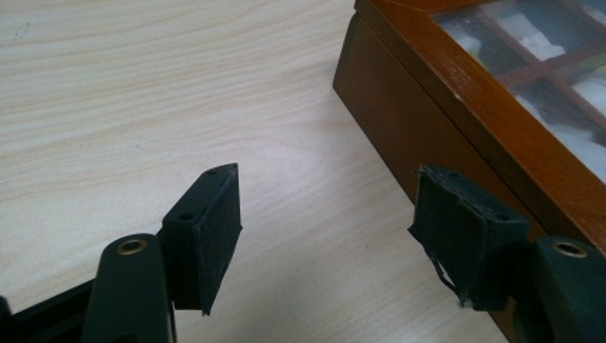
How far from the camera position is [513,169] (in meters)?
0.103

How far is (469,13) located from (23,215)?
0.787 feet

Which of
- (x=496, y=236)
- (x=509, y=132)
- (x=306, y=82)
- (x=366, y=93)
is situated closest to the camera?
(x=496, y=236)

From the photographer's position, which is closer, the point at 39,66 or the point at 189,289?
the point at 189,289

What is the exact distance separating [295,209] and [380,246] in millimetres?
44

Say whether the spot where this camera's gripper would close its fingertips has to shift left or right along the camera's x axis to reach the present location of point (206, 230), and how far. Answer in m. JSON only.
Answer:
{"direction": "left", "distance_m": 0.031}

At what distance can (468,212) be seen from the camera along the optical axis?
0.074 meters

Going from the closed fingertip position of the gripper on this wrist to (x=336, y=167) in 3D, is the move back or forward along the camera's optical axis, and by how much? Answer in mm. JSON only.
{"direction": "forward", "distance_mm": 50}

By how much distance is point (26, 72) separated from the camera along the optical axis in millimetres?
172

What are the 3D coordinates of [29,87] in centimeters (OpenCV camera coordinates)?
(-14.8, -4.5, 16.7)

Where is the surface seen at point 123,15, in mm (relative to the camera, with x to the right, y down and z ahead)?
(-120, -104, 205)

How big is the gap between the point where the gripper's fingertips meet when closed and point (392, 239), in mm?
53

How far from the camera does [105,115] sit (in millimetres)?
164

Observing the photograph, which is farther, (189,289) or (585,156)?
(585,156)

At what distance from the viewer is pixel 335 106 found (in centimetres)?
18.5

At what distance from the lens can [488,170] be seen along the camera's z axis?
0.112 metres

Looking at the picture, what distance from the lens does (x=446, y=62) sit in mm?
125

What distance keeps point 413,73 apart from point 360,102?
1.69 inches

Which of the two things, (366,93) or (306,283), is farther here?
(366,93)

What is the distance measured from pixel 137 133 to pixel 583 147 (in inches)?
7.90

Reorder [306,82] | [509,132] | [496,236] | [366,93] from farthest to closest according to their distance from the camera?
[306,82], [366,93], [509,132], [496,236]

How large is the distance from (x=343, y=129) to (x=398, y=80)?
0.046m

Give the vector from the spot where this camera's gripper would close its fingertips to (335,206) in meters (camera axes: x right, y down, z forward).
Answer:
(0.006, 0.010, 0.039)

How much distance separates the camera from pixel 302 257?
138 mm

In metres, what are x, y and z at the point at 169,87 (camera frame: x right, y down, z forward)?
(-0.077, -0.048, 0.178)

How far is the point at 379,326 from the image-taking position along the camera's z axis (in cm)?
12.7

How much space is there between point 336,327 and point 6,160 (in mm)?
169
